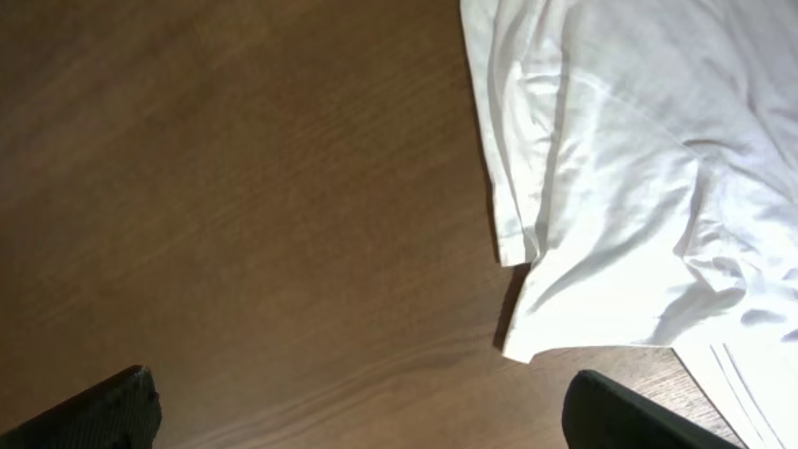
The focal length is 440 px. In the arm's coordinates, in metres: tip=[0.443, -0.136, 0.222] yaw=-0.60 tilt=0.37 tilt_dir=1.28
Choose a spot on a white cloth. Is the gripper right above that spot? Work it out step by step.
White cloth: pixel (638, 79)
Spot straight below the gripper: (399, 252)
Gap right in the picture ~ 0.154 m
Gap up in the picture ~ 0.116 m
Picture right, in the arm's axes = (cos(yaw), sin(yaw)) = (cos(-0.60), sin(-0.60)) = (0.825, -0.565)
Picture up, in the arm's axes = (-sin(yaw), cos(yaw)) = (0.565, 0.825)
Move = gap right * picture right + gap up * picture up = 0.154 * (0.825, -0.565) + 0.116 * (0.565, 0.825) = (0.193, 0.009) m
Goal = tip + move = (0.443, -0.136) + (0.193, 0.009) = (0.636, -0.127) m
Distance to move = sqrt(0.193**2 + 0.009**2) = 0.193 m
Lined up (within 0.02 m)? 0.193 >= 0.02, so no
